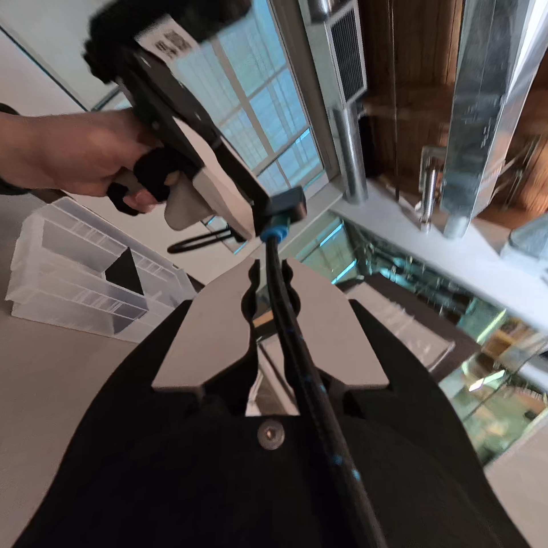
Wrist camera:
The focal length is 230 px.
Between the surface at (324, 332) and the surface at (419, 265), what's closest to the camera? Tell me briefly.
The surface at (324, 332), by the look of it.
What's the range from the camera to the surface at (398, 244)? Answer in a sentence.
The depth is 2.95 m.
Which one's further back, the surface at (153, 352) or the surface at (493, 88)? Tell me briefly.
Looks like the surface at (493, 88).
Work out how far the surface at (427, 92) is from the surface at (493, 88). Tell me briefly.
About 1.15 m, straight-line.
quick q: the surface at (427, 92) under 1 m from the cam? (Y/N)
N
